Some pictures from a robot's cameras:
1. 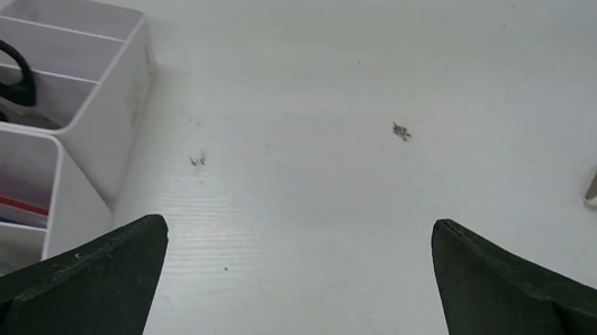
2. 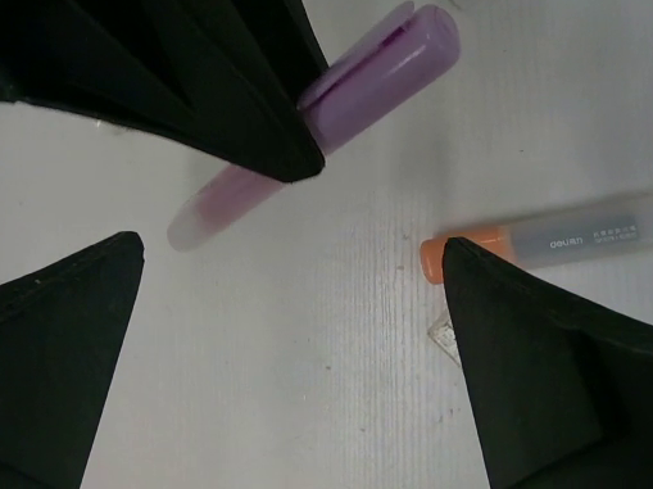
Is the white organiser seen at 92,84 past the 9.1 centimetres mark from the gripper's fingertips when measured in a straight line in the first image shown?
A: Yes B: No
A
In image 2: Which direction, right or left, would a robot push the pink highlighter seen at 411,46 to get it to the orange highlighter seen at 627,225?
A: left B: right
B
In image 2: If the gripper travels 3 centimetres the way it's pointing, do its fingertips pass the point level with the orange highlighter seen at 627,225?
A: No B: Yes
A
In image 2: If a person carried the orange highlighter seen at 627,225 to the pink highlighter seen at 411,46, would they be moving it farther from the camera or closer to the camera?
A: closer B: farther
A
